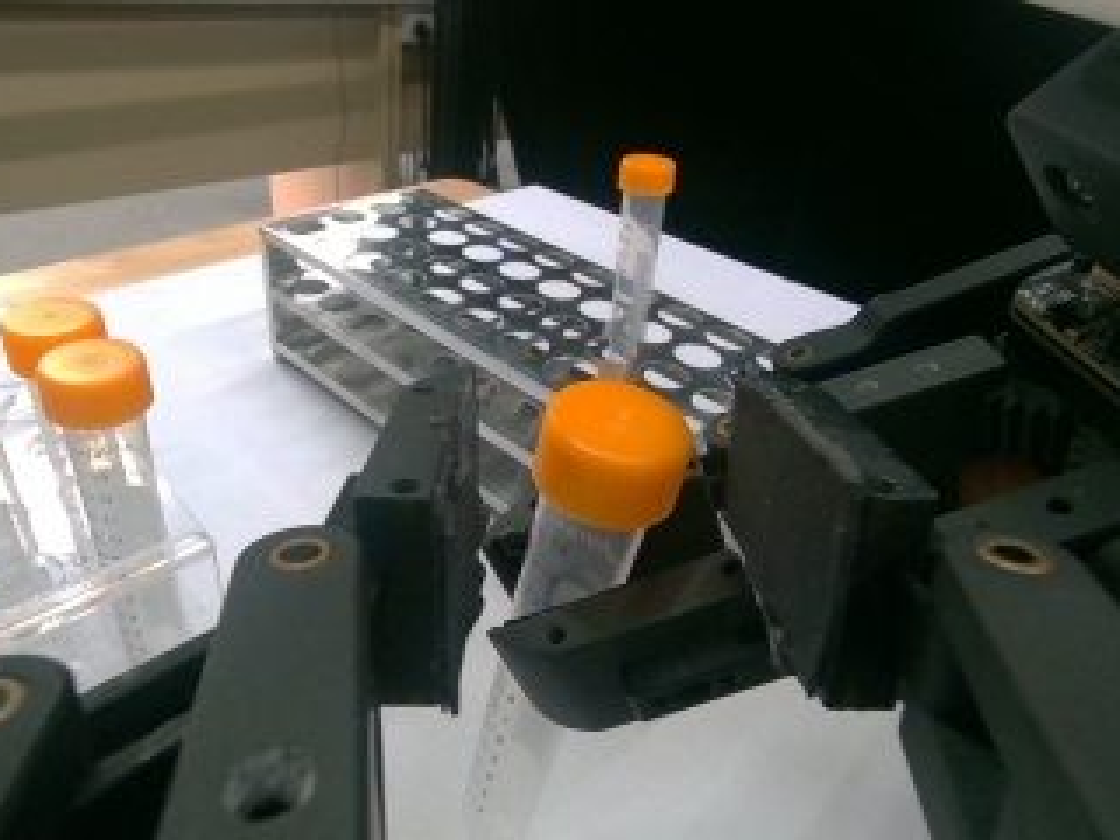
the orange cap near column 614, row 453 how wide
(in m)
I'd estimate 0.019 meters.
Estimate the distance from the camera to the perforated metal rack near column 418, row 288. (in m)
0.311 meters, roughly.
